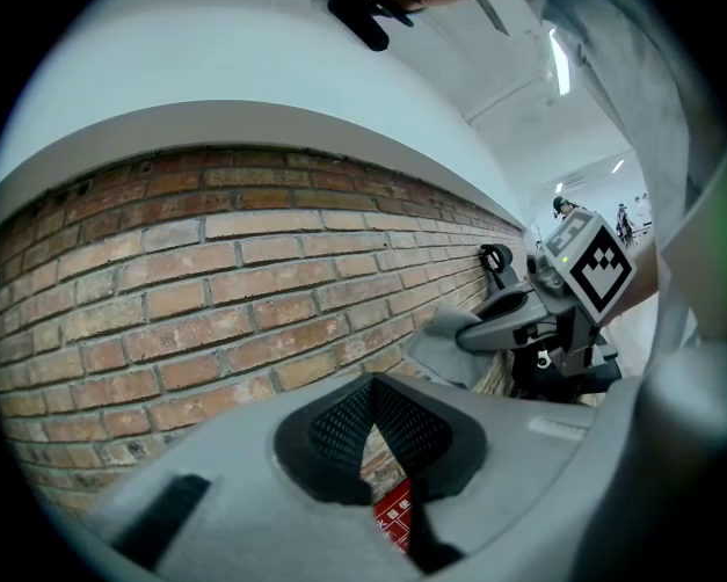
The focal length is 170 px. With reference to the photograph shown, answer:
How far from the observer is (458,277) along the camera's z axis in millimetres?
660

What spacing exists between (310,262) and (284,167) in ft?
0.801

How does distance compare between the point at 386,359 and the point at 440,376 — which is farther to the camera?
the point at 386,359

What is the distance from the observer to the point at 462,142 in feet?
2.681

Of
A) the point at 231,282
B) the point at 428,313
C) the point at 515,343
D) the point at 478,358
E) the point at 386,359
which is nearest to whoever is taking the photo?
the point at 515,343

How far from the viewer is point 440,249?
24.33 inches

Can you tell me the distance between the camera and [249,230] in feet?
0.944

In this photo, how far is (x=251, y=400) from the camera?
239mm

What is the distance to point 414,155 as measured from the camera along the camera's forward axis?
427 millimetres

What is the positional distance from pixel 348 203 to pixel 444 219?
1.584ft

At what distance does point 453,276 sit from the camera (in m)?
0.638

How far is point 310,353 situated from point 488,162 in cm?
212.5

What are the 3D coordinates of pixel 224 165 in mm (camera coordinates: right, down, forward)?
(-295, -266, 265)

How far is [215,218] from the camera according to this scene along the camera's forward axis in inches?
9.96

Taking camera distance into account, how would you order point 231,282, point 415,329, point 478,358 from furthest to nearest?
point 415,329 > point 231,282 > point 478,358

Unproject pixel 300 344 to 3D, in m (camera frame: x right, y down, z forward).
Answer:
(-0.116, 0.100, 0.306)

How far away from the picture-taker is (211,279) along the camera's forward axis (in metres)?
0.242

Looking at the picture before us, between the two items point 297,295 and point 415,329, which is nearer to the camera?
point 297,295

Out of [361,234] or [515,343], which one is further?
[361,234]

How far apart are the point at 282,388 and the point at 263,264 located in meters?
0.226

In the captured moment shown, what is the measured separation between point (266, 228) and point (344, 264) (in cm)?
18.0

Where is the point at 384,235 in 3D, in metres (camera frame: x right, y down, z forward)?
(0.058, -0.153, 0.470)

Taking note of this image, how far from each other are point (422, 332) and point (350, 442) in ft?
0.471
